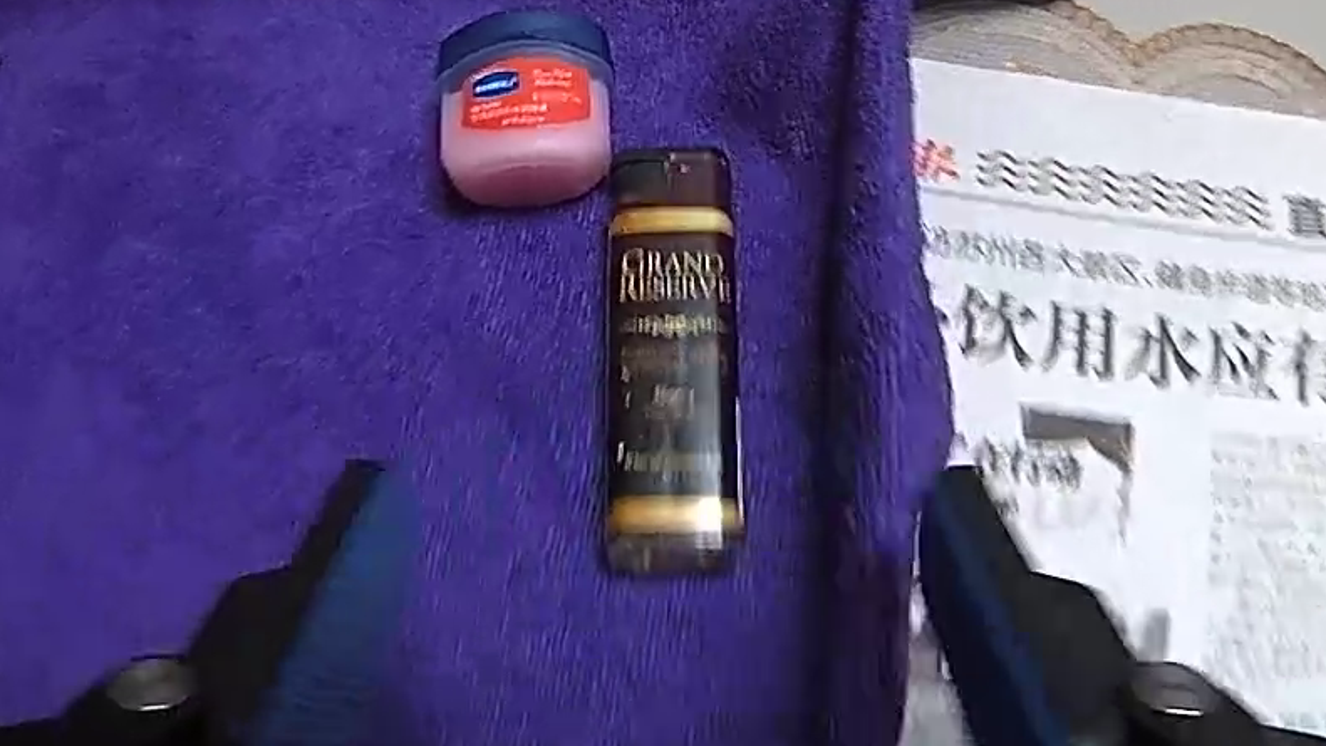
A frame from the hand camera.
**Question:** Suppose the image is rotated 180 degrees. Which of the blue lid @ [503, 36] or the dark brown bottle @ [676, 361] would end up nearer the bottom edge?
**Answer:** the blue lid

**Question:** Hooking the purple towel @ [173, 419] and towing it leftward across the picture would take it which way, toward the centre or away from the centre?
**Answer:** away from the centre

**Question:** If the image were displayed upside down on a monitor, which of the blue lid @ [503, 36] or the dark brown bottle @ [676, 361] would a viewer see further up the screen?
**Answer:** the dark brown bottle

